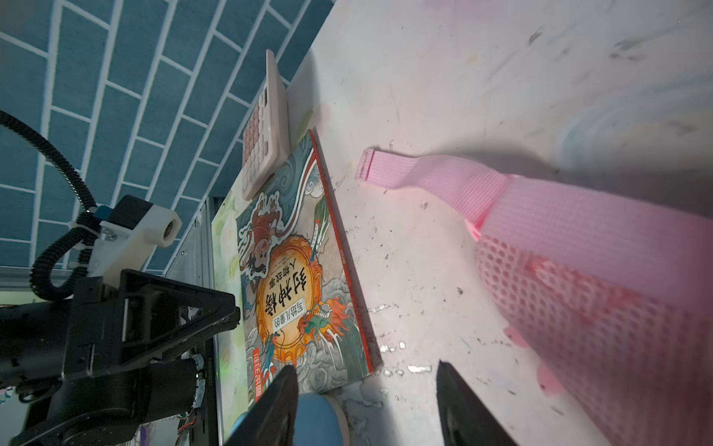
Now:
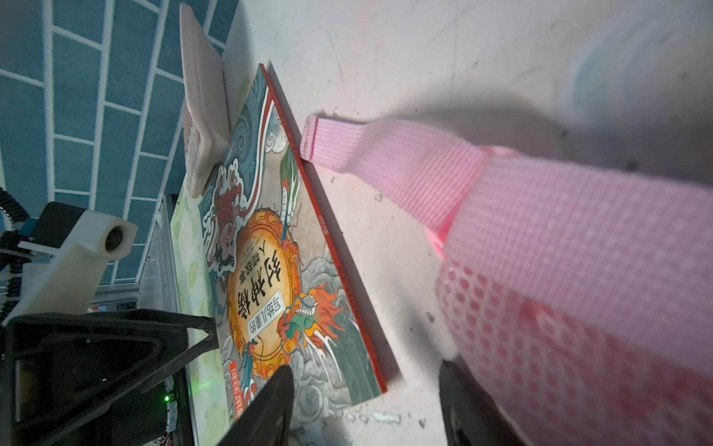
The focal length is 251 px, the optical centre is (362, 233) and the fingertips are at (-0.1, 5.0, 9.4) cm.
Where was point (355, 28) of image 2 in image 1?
[412, 88]
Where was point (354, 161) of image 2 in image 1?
[410, 180]
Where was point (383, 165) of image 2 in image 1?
[440, 181]
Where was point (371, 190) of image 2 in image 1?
[428, 196]
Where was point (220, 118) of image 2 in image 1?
[284, 137]
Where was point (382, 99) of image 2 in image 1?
[431, 140]
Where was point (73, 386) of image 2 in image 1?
[156, 325]
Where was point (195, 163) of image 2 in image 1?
[257, 171]
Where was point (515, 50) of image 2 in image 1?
[527, 119]
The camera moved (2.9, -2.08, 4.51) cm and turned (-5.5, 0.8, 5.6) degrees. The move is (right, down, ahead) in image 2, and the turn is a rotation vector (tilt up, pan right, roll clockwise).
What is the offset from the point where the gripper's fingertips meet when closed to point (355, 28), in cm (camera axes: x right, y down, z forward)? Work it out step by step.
In image 1: (412, 88)
Lens distortion: small
Corrected for the turn = (412, 88) rotated by (5.5, -0.8, -5.6) degrees = (395, 50)
Parallax in x = 395 - 355 = 40 px
Pixels from centre = 395 - 362 = 33 px
Depth = (focal length * move right - pixels from centre * move ahead) / parallax = (251 * 2.9 - 33 * 4.51) / 40 = (727.9 - 148.83) / 40 = 579.07 / 40 = 14.5 cm
Right of the camera ~ -0.4 cm
Down from the camera ~ -11.1 cm
Offset = (right, down, depth) - fingertips = (-0.4, -11.1, 14.5) - (-0.1, 5.0, 9.4) = (-0.3, -16.1, 5.1) cm
Is that point where the fingertips would close? no
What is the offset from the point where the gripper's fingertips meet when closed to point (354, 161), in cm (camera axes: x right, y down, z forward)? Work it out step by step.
In image 1: (410, 180)
Lens distortion: small
Corrected for the turn = (410, 180) rotated by (5.5, -0.8, -5.6) degrees = (401, 150)
Parallax in x = 401 - 354 = 47 px
Pixels from centre = 401 - 362 = 39 px
Depth = (focal length * move right - pixels from centre * move ahead) / parallax = (251 * 2.9 - 39 * 4.51) / 47 = (727.9 - 175.89) / 47 = 552.01 / 47 = 11.7 cm
Right of the camera ~ -0.4 cm
Down from the camera ~ -3.1 cm
Offset = (right, down, depth) - fingertips = (-0.4, -3.1, 11.7) - (-0.1, 5.0, 9.4) = (-0.3, -8.1, 2.3) cm
Is that point where the fingertips would close? no
